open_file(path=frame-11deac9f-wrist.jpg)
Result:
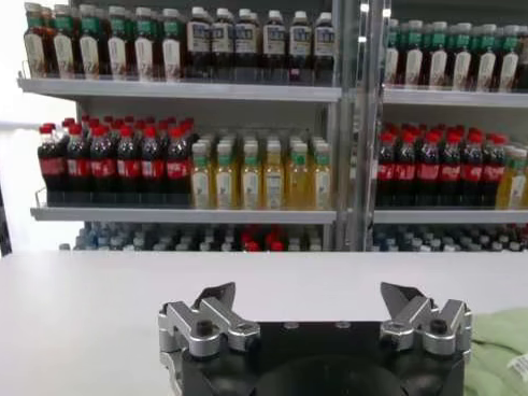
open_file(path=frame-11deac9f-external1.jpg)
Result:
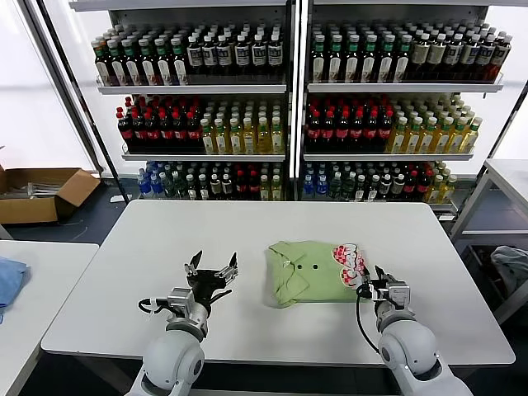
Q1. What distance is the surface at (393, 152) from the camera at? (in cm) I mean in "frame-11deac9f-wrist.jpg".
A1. 104.0

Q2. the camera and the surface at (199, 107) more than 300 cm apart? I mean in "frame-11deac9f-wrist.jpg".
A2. No.

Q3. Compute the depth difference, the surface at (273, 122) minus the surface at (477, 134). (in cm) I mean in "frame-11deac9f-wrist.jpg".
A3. 28.8

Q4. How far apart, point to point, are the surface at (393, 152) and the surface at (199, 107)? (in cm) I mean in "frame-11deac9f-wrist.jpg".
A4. 71.1

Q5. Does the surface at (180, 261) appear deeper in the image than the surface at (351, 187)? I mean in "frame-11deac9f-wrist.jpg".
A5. No.

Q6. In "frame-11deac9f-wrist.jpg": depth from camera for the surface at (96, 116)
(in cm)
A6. 135.0

